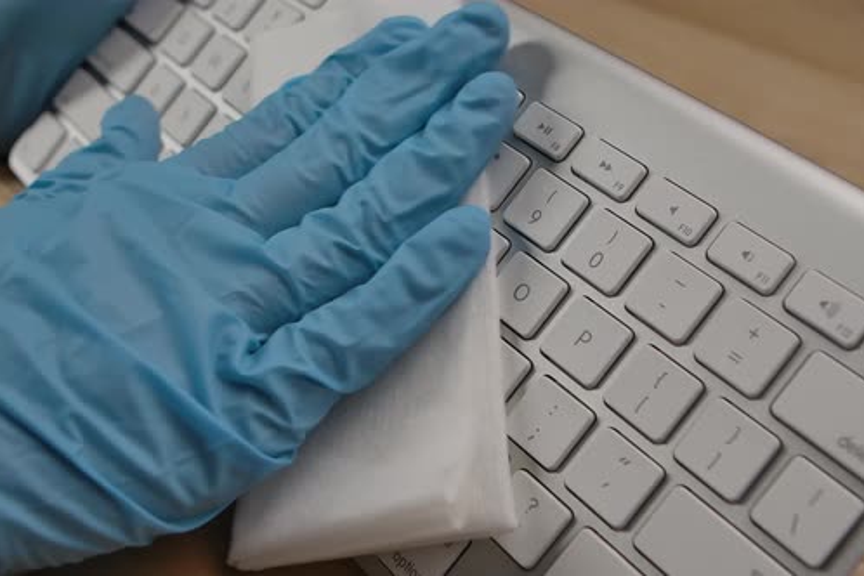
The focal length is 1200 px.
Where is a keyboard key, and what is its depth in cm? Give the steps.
Pixel: (807, 512)
Edge pixels: (769, 490), (845, 535)
Size in pixels = sqrt((845 - 769)**2 + (535 - 490)**2) = 88 px
True size ~ 1.7 cm
Depth = focal length * true size / size in pixels = 1200 * 1.7 / 88 = 23.2 cm
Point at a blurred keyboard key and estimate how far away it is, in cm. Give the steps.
Pixel: (533, 521)
Edge pixels: (528, 569), (538, 483)
Size in pixels = sqrt((538 - 528)**2 + (569 - 483)**2) = 87 px
True size ~ 1.8 cm
Depth = focal length * true size / size in pixels = 1200 * 1.8 / 87 = 24.8 cm
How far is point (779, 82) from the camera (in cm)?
28.8
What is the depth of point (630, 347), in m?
0.251
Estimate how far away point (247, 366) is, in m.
0.256
